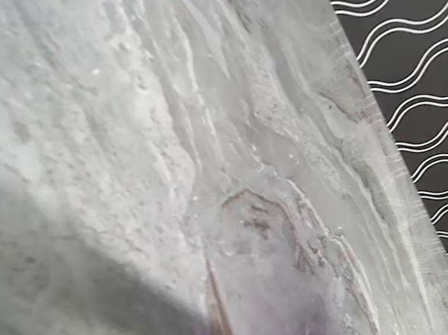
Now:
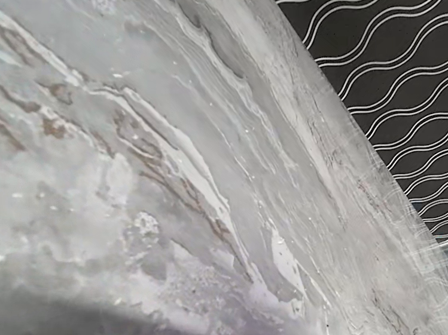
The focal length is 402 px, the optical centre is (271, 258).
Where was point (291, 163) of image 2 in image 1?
[407, 283]
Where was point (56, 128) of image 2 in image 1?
[325, 262]
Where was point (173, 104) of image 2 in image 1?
[360, 244]
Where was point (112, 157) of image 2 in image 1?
[340, 278]
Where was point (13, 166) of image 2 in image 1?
[314, 283]
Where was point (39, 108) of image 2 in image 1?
[320, 252]
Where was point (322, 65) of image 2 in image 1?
[422, 198]
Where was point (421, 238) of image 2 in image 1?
out of view
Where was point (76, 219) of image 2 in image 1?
[330, 314]
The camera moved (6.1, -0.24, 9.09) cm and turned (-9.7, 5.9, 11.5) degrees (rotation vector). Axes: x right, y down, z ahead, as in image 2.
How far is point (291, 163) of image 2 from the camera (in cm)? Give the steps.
Same point in image 1: (407, 283)
Lens distortion: small, but non-square pixels can throw off triangulation
Depth by eye ≈ 24.4 cm
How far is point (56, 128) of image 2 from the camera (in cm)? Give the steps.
Same point in image 1: (325, 262)
Lens distortion: small, but non-square pixels can throw off triangulation
Depth by eye ≈ 10.9 cm
